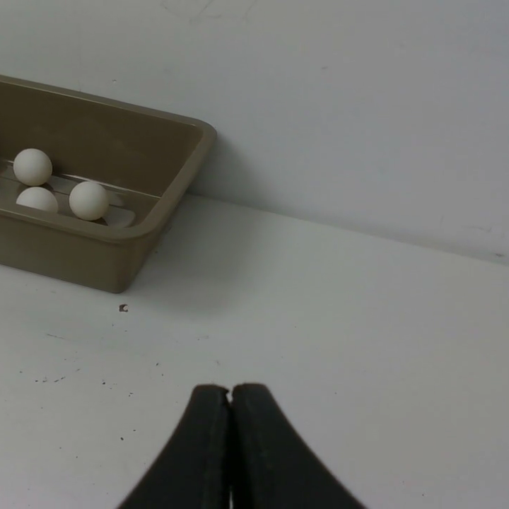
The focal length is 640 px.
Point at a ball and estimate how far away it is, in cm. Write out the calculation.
Location: (31, 161)
Opposite edges: (13, 167), (51, 167)
Apparent size = 51 - 13 = 38 px
Actual size ~ 3.9 cm
Depth = focal length * actual size / apparent size = 640 * 3.9 / 38 = 65.7 cm
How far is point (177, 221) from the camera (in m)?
0.68
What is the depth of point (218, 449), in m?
0.09
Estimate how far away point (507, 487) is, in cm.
45.9
